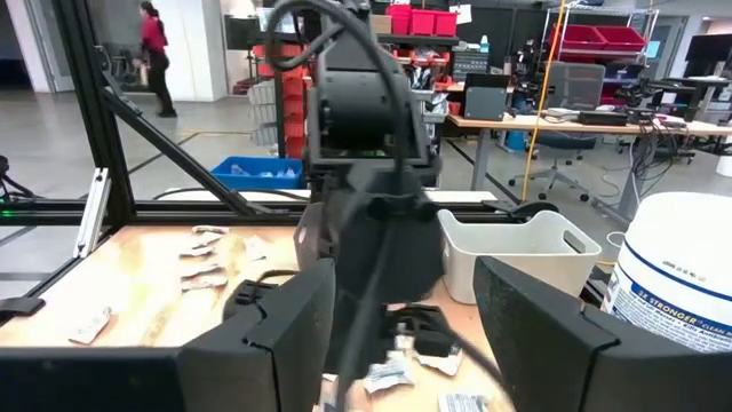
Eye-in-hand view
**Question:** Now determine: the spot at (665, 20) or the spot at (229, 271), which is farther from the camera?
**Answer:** the spot at (665, 20)

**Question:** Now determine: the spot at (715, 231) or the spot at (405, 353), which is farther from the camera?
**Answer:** the spot at (405, 353)

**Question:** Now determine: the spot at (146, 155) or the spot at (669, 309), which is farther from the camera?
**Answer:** the spot at (146, 155)

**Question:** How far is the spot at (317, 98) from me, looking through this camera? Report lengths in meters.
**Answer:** around 0.245 metres

